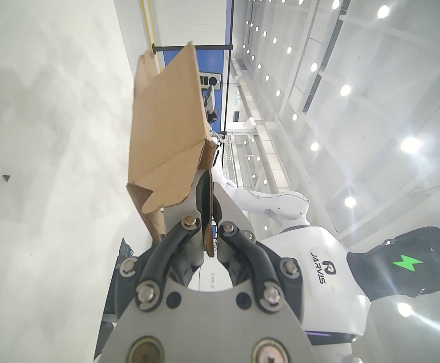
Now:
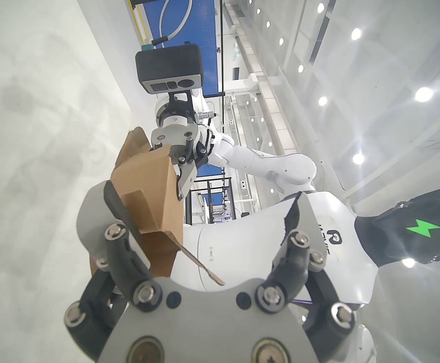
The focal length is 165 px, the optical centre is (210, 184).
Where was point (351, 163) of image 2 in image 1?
[343, 206]
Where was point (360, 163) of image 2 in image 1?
[352, 206]
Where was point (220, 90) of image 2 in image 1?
[222, 129]
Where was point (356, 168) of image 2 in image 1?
[348, 211]
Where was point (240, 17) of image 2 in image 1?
[243, 70]
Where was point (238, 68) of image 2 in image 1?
[238, 112]
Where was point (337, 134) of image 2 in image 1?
[329, 177]
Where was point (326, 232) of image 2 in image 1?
[322, 263]
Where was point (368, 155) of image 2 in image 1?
[359, 199]
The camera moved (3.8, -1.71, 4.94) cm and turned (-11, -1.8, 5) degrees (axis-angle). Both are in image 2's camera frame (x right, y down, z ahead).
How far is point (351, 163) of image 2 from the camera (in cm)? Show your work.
Same point in image 1: (343, 206)
Lens distortion: too large to triangulate
Depth ≈ 377.4 cm
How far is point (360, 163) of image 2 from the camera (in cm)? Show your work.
Same point in image 1: (352, 206)
Lens distortion: too large to triangulate
Depth ≈ 358.0 cm
